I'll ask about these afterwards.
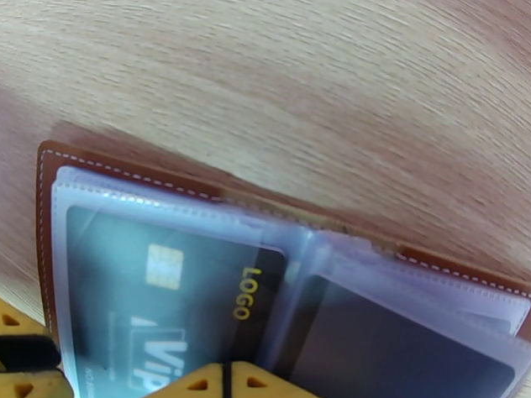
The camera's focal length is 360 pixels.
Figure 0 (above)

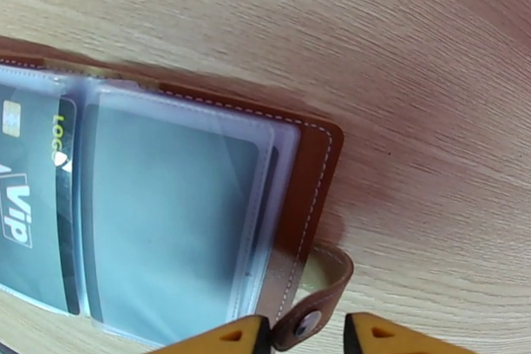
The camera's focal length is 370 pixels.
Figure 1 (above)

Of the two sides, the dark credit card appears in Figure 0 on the left.
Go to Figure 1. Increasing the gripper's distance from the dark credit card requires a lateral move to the right.
